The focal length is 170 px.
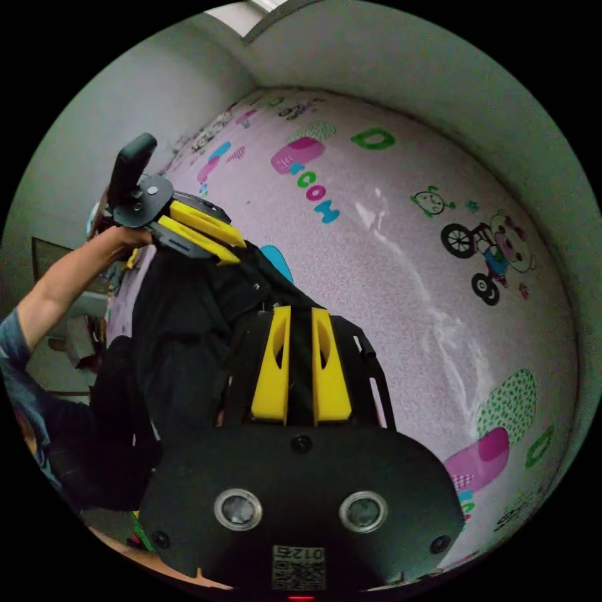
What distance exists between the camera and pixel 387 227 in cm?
21.9

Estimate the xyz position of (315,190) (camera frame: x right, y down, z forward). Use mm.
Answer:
(23, -206, 276)

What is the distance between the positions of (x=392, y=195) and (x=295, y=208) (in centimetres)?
16.6

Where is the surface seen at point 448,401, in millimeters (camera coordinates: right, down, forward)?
(182, 118, 154)

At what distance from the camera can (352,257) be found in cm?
23.4

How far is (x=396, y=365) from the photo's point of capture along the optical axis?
19.1 cm

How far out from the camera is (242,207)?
1.140ft

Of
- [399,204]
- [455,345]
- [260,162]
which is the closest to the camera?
[455,345]

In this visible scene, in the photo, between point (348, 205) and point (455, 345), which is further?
point (348, 205)

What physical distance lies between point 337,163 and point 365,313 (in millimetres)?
285

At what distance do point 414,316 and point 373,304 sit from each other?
55 mm

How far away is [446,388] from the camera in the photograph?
15.9 cm

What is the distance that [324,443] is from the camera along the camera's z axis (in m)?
0.044

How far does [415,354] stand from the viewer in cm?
18.4

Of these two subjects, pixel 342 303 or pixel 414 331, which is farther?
pixel 342 303

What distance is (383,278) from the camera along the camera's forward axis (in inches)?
8.40

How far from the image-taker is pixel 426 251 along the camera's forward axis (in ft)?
0.633

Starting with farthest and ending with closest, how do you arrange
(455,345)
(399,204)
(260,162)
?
(260,162) > (399,204) > (455,345)

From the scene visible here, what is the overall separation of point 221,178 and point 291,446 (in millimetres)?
628

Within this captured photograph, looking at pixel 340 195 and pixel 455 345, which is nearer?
pixel 455 345

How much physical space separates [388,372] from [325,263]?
17.1cm

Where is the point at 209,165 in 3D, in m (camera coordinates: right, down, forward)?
(-0.358, -0.544, 0.494)

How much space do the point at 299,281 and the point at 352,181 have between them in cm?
19.8
